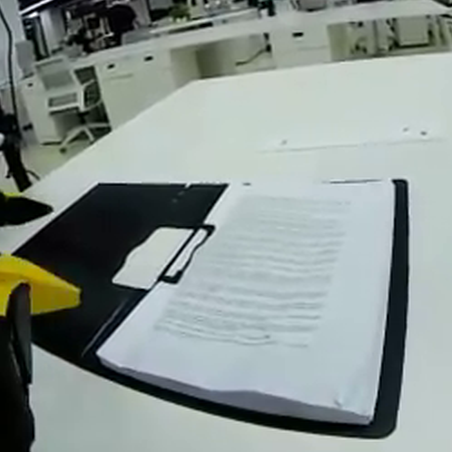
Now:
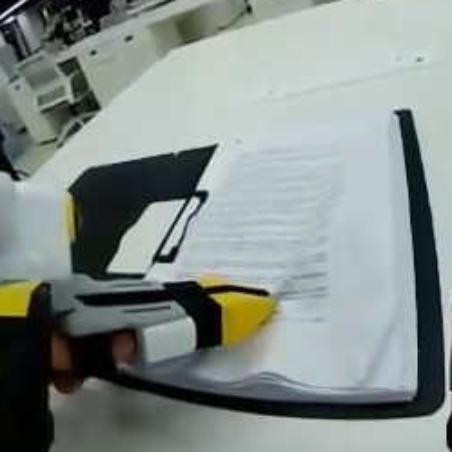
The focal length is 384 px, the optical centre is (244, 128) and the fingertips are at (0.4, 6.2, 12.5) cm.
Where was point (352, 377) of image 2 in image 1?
[331, 399]
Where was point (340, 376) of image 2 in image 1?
[319, 397]
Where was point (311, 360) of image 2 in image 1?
[294, 380]
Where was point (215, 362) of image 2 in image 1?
[206, 372]
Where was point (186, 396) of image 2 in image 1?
[176, 399]
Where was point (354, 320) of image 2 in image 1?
[336, 352]
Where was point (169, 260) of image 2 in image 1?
[174, 281]
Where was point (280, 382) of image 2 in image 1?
[264, 395]
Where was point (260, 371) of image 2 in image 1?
[247, 384]
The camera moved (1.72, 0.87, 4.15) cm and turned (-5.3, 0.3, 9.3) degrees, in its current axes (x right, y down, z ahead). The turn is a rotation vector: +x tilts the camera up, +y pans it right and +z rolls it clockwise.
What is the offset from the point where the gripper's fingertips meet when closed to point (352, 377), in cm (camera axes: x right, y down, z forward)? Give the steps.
In image 1: (331, 399)
Lens distortion: too large to triangulate
Depth by eye ≈ 16.3 cm
Right of the camera ≈ 5.6 cm
Down from the camera ≈ 12.9 cm
Offset = (right, down, depth) - fingertips = (5.6, 12.9, 16.3) - (0.4, 6.2, 12.5) = (5.2, 6.7, 3.8) cm
Is that point where the fingertips would close? no
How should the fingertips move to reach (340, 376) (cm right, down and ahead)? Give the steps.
In image 1: (319, 397)
Lens distortion: too large to triangulate
Depth by eye ≈ 16.7 cm
Right of the camera ≈ 5.0 cm
Down from the camera ≈ 13.0 cm
Offset = (right, down, depth) - fingertips = (5.0, 13.0, 16.7) - (0.4, 6.2, 12.5) = (4.6, 6.8, 4.2) cm
Is that point where the fingertips would close? no
